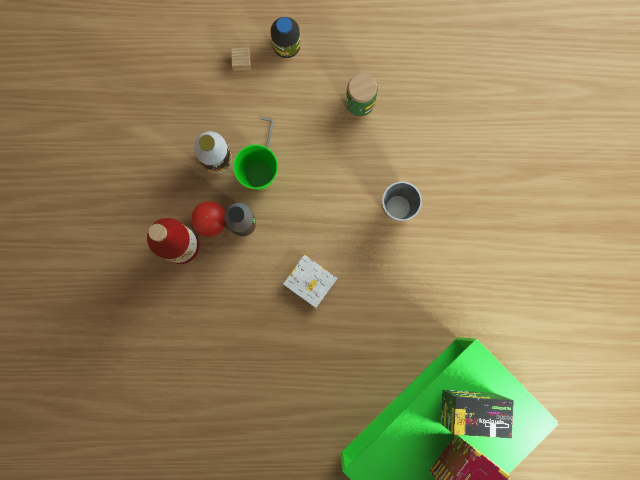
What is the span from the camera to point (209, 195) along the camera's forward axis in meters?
2.087

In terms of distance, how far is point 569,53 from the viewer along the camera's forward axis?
2111 mm

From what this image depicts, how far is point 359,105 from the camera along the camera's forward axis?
199.4 cm

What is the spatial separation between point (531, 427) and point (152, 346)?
0.777 meters

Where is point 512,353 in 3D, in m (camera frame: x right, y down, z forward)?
(0.393, 0.232, 2.058)

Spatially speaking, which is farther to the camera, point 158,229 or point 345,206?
point 345,206

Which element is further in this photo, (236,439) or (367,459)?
(236,439)

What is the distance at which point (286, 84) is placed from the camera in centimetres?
210.7

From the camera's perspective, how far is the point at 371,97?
1.968 m

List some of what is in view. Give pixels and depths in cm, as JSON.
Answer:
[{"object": "box", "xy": [310, 281], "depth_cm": 204.5}]

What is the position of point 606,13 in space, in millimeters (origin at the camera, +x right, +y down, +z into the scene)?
(603, -476, 2118)

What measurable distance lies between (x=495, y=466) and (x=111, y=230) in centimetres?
94.9

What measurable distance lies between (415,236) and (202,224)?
1.436ft

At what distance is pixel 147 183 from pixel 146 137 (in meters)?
0.097

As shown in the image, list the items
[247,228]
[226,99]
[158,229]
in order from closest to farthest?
[158,229] < [247,228] < [226,99]

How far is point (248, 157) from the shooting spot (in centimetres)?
204.1

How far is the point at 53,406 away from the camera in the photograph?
6.729 ft

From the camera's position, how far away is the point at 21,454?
2.043 m
